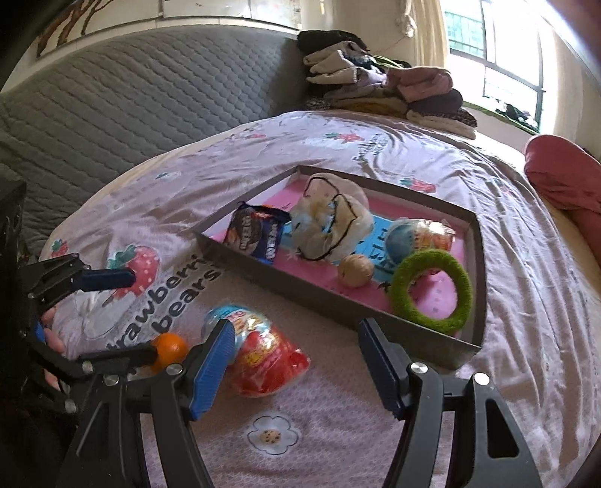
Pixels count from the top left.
<question>If the small tan ball @ (355, 270) should be pushed away from the cookie packet @ (259, 233), do the fingers go on its right or left side in the camera image?</question>
<answer>left</answer>
<question>If the cookie packet @ (259, 233) got shoved away from the small tan ball @ (355, 270), would it move to the right from the camera's view?</question>
<answer>no</answer>
